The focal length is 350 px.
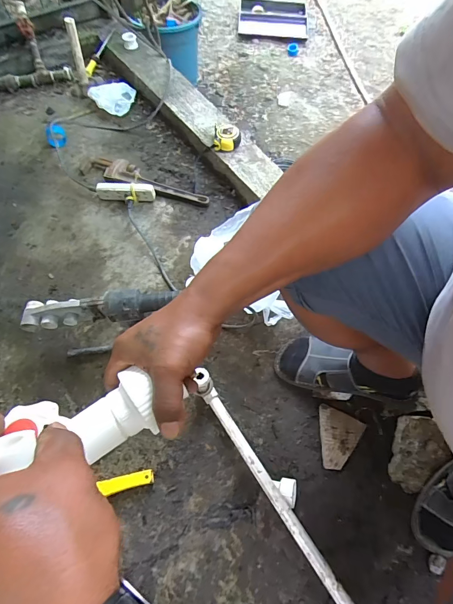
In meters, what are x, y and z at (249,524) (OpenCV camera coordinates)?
(0.039, 0.376, 0.584)

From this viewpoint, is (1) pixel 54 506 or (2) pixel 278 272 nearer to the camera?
(1) pixel 54 506

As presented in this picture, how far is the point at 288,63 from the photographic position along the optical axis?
5.208 feet

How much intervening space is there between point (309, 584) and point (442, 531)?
0.784 feet

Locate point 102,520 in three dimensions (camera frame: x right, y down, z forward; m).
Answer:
(-0.059, 0.104, 0.164)

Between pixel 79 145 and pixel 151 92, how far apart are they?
256 millimetres

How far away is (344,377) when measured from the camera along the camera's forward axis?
0.636 m

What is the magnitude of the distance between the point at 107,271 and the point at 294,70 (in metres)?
1.380

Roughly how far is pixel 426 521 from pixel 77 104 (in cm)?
129.5

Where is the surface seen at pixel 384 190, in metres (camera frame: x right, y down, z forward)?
(0.123, -0.087, 0.270)

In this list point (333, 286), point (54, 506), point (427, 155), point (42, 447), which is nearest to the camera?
point (54, 506)

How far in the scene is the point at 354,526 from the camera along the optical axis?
58.8cm

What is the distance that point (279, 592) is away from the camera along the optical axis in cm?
54.7

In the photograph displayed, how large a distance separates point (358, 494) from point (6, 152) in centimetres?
116.3

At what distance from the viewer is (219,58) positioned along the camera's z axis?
1.515 metres

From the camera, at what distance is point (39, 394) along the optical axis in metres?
0.673

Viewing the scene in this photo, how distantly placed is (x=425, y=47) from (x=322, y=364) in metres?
0.517

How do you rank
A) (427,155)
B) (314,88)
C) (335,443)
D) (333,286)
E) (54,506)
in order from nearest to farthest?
1. (54,506)
2. (427,155)
3. (333,286)
4. (335,443)
5. (314,88)

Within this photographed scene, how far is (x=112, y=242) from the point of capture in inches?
32.46

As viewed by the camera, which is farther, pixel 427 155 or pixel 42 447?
pixel 427 155

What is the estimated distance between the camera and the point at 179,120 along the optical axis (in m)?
0.942

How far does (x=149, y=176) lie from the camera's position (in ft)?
2.977

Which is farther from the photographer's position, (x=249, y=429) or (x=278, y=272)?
(x=249, y=429)
